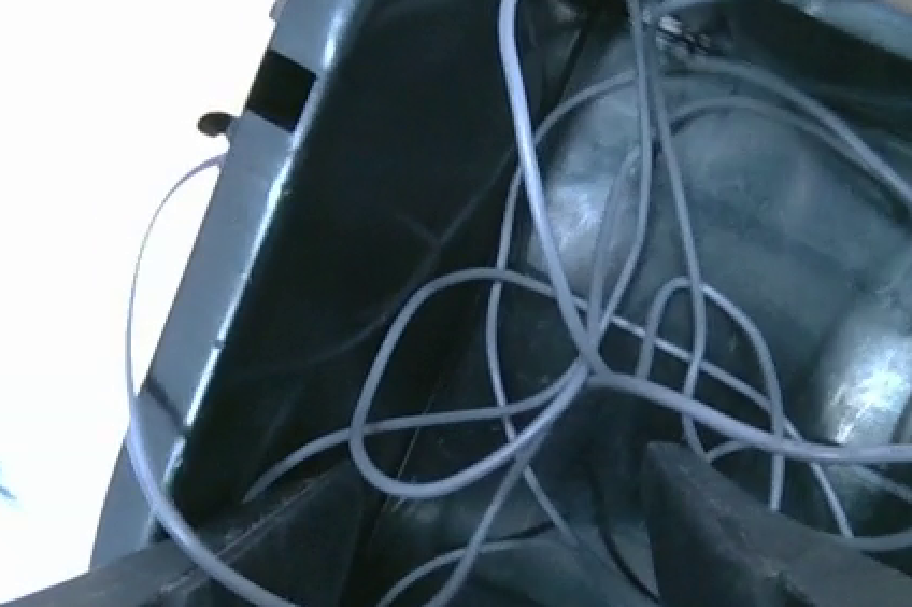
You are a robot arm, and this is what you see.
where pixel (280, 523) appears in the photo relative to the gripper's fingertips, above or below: below
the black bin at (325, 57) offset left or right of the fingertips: 0.016 m left
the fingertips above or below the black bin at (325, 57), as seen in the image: below
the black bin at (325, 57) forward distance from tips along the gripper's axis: 0.007 m
